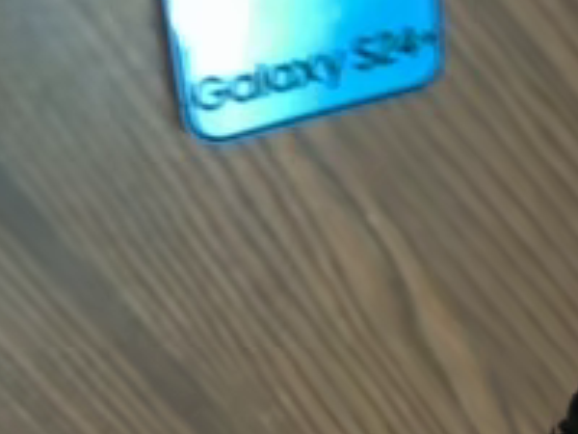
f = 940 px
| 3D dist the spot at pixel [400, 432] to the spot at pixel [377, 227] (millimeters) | 71 |
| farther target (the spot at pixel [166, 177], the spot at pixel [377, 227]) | spot at pixel [377, 227] |
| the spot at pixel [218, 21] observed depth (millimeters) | 228 |
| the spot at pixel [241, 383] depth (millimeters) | 276 |
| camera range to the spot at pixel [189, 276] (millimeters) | 256 |
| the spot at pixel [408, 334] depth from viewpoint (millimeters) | 300 |
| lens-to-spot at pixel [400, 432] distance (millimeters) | 311 |
